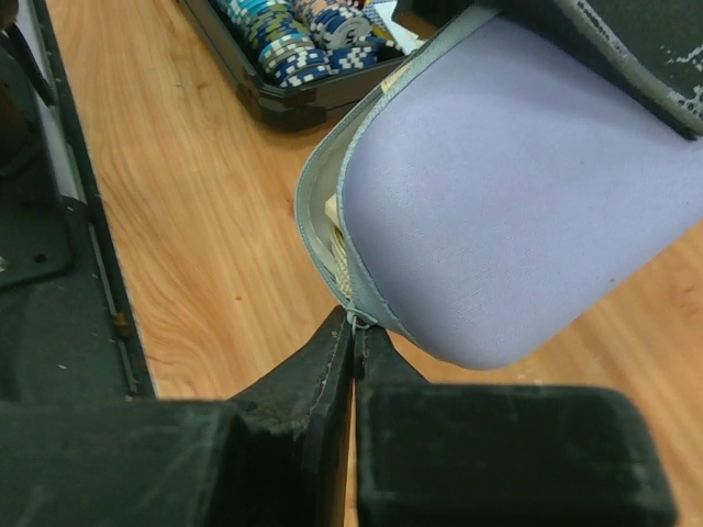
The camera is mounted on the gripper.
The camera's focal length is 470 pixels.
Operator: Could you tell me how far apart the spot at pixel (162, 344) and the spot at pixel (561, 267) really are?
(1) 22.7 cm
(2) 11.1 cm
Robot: (1)
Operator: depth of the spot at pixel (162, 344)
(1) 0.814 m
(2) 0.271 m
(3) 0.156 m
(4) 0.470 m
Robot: (2)
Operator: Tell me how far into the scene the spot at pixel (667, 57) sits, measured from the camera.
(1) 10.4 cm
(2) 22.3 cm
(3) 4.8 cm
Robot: (1)
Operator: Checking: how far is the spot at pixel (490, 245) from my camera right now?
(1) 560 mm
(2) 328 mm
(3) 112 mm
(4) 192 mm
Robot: (3)
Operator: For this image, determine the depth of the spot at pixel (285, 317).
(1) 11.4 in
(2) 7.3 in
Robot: (1)
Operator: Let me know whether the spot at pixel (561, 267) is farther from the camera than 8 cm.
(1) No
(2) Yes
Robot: (2)
